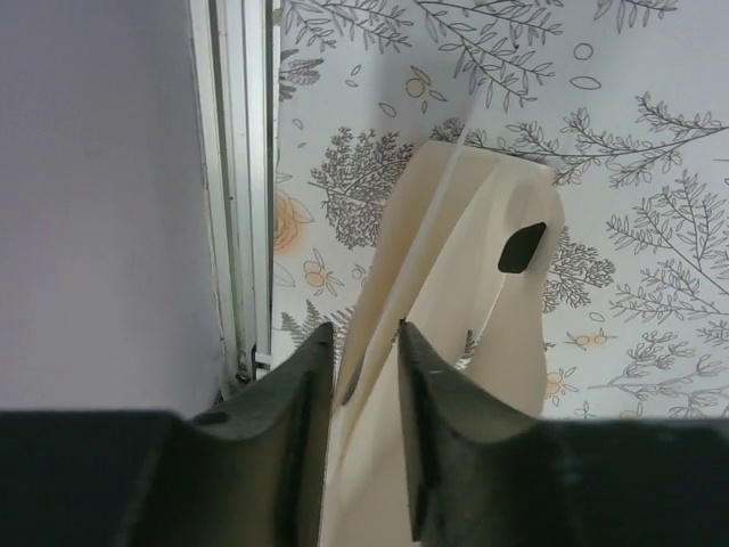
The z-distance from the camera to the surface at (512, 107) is eighteen centimetres.
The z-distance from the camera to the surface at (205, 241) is twenty-eight centimetres.
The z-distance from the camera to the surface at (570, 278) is twenty-two centimetres.
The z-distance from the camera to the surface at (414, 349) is twelve centimetres.
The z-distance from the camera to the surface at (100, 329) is twenty centimetres.
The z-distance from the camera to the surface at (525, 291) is twenty-two centimetres.
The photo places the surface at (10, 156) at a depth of fourteen centimetres.
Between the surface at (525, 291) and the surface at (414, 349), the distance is twelve centimetres.
